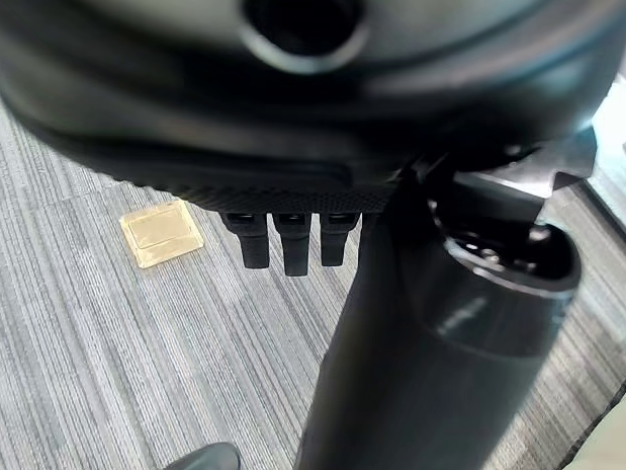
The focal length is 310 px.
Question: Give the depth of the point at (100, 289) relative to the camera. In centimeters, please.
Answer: around 58.1 cm

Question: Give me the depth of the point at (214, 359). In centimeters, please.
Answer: around 56.6 cm

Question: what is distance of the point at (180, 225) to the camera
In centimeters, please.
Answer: around 63.8 cm

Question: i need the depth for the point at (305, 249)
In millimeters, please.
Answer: around 152 mm

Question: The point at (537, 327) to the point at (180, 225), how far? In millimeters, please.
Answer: around 660 mm

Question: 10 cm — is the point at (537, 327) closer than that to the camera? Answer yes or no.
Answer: yes

